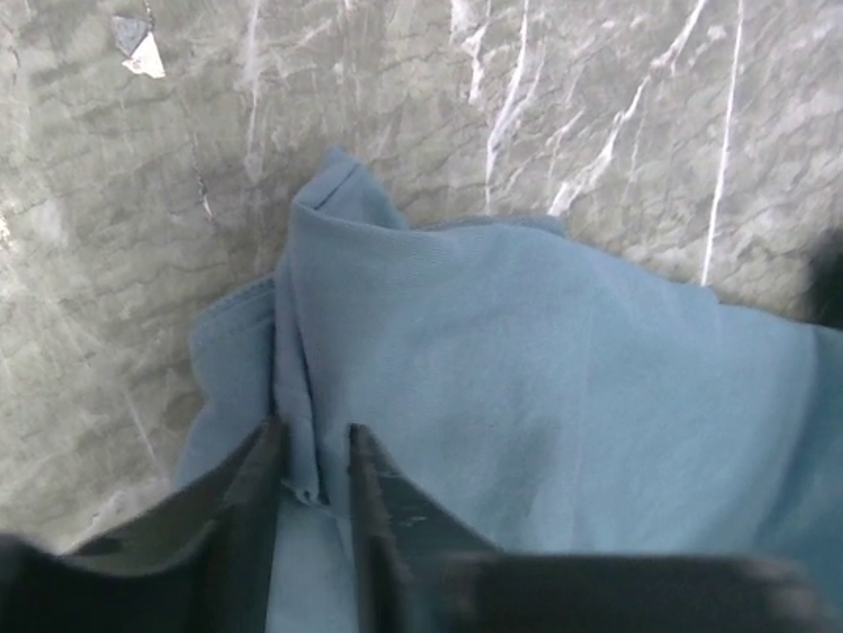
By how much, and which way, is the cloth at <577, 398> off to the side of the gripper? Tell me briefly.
Approximately 3.0 inches right.
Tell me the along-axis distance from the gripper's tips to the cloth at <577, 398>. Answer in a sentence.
The cloth at <577, 398> is 1.0 inches ahead.
